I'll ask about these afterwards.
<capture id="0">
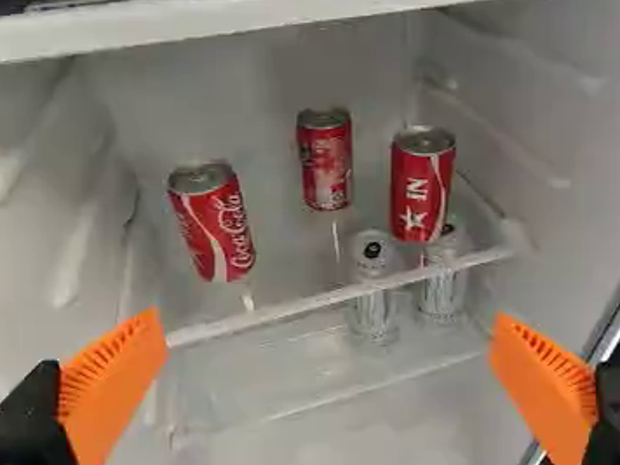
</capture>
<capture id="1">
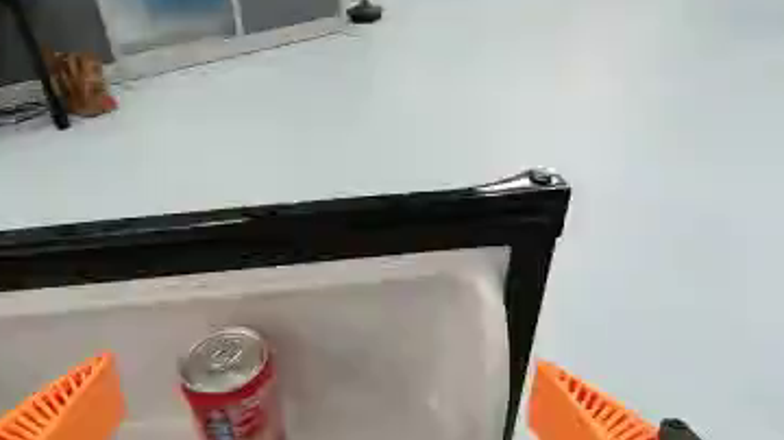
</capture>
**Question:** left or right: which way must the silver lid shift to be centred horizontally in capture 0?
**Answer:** left

